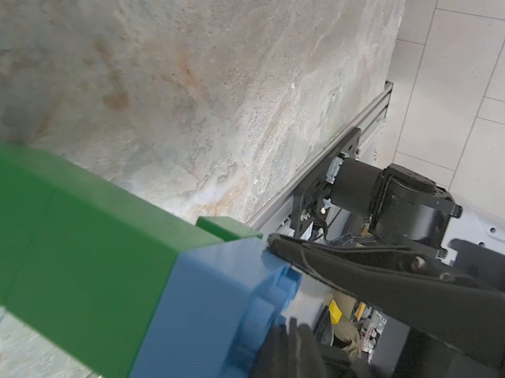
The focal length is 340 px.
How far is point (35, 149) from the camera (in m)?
0.108
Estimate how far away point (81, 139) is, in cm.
12.1
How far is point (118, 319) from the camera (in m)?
0.073
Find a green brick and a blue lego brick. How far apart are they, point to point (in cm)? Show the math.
Green brick: at (66, 249), depth ≈ 7.8 cm
Blue lego brick: at (229, 289), depth ≈ 7.3 cm
Offset across the image ≈ 3.9 cm
Depth offset = 7.8 − 7.3 = 0.5 cm
Total distance = √(offset across the image² + depth offset²) = √(3.9² + 0.5²) = 3.9 cm
